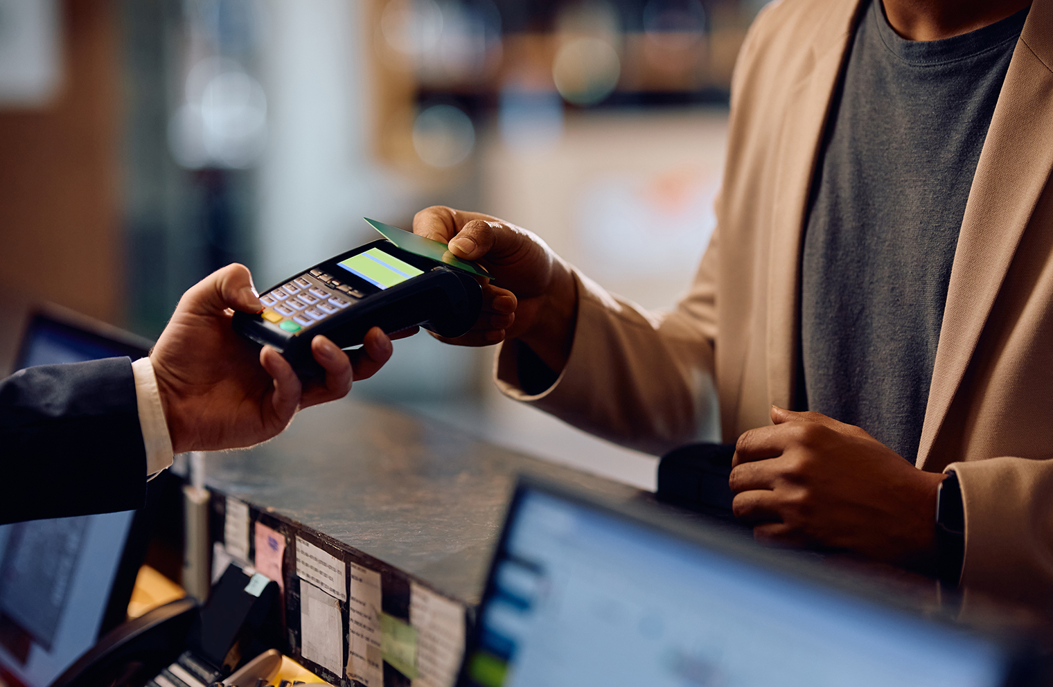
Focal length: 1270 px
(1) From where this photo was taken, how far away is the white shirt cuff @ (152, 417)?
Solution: 77.1 centimetres
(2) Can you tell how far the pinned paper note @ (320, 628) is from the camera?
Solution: 77.8 centimetres
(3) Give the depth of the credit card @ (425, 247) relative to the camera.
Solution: 82.8 centimetres
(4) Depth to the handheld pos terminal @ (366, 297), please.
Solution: 76.9 centimetres
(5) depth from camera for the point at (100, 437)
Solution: 75.4 centimetres
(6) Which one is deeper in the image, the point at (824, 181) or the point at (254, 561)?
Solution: the point at (824, 181)
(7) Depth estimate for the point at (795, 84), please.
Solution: 100.5 centimetres
